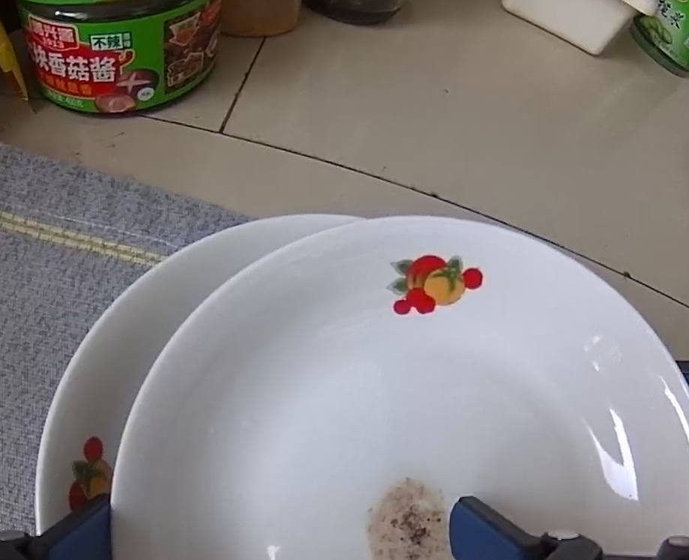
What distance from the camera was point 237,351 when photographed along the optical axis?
0.488 feet

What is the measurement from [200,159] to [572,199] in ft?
0.635

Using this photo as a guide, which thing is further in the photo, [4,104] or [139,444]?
[4,104]

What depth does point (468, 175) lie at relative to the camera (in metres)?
0.273

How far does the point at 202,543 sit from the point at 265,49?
0.813 ft

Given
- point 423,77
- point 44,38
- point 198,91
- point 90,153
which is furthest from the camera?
point 423,77

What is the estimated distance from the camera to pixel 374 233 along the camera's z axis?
0.520 ft

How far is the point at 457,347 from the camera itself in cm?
16.6

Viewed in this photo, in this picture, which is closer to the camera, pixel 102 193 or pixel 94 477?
pixel 94 477

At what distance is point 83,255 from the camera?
0.653ft

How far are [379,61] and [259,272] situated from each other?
197mm

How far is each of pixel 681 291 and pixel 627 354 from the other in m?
0.167

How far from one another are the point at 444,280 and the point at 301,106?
145 millimetres

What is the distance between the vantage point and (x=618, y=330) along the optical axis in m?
0.159

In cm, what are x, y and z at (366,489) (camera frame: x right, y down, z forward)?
(0.7, 6.2, 15.9)

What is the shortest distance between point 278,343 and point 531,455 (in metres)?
0.087

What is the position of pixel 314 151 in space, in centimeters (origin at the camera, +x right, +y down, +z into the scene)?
(-1.3, -6.0, 25.5)

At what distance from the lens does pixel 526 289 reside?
16.3 cm

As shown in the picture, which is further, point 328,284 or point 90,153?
point 90,153

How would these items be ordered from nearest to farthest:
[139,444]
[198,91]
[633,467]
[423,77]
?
[139,444], [633,467], [198,91], [423,77]

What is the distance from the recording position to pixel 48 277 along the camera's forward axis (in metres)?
0.192

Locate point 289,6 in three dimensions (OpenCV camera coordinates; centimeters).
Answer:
(-2.6, -15.1, 27.9)

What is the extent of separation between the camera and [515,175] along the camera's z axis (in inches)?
11.15
